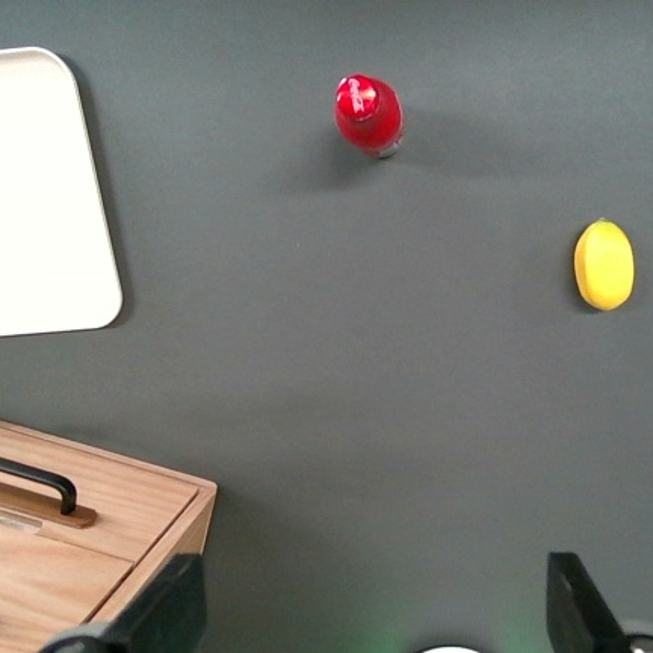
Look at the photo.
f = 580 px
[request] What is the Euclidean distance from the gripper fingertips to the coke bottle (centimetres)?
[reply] 37.4 centimetres.
